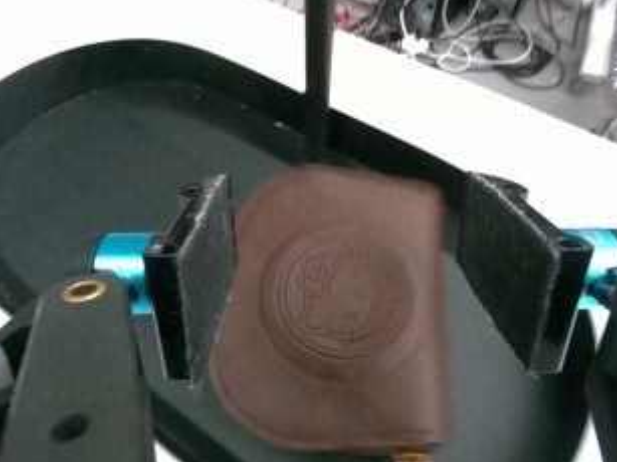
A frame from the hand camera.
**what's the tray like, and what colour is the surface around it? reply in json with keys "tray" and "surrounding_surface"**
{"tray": "black with a raised rim", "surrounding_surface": "white"}

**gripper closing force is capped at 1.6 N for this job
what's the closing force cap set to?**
1.6 N

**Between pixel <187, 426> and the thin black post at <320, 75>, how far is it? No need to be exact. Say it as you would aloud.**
Fourteen centimetres

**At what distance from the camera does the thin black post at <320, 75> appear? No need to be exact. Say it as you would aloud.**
Eighteen centimetres

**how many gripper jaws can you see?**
there are two gripper jaws, one on each side.

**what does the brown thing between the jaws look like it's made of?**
it looks like it's made of brown leather or something leather-like.

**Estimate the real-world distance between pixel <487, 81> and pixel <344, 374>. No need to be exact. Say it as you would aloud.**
One hundred twenty-nine centimetres

